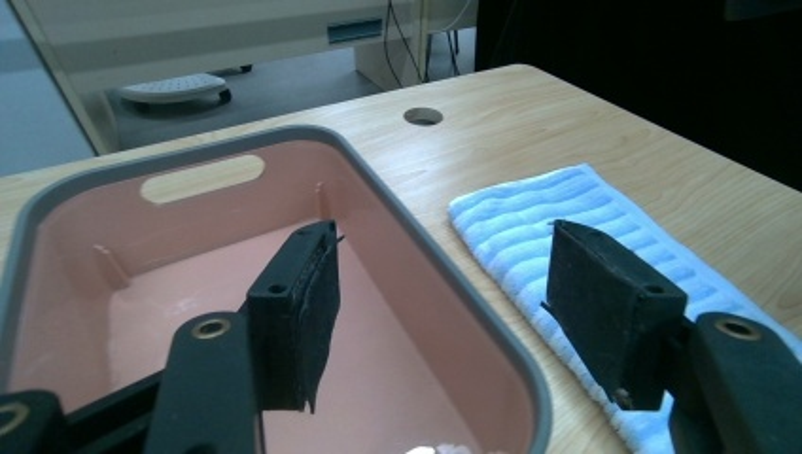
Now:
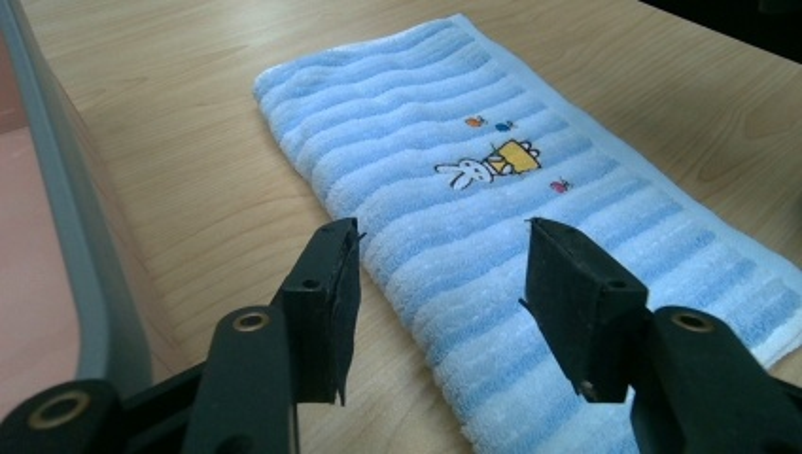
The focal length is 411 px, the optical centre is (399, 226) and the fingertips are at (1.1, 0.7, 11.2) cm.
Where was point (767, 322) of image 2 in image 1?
out of view
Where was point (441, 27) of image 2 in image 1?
[573, 174]
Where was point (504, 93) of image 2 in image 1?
[625, 227]
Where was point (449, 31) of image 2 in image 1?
[579, 177]
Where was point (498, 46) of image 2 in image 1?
[614, 189]
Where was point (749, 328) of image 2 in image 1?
out of view
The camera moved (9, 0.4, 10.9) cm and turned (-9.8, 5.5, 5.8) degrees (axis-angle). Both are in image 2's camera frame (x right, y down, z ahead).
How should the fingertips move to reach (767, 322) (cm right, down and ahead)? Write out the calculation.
In image 1: out of view, so can't triangulate
Estimated depth: about 15.6 cm
Right of the camera = (x - centre x) * depth / focal length = (767 - 399) * 15.6 / 411 = 14.0 cm
Down from the camera = (y - centre y) * depth / focal length = (322 - 226) * 15.6 / 411 = 3.6 cm
Offset = (right, down, depth) - fingertips = (14.0, 3.6, 15.6) - (1.1, 0.7, 11.2) = (12.9, 2.9, 4.4) cm
Between the fingers? no
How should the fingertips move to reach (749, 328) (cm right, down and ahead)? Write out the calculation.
In image 1: out of view, so can't triangulate
Estimated depth: about 15.5 cm
Right of the camera: about 13.4 cm
Down from the camera: about 3.9 cm
Offset = (right, down, depth) - fingertips = (13.4, 3.9, 15.5) - (1.1, 0.7, 11.2) = (12.3, 3.2, 4.3) cm
Between the fingers? no
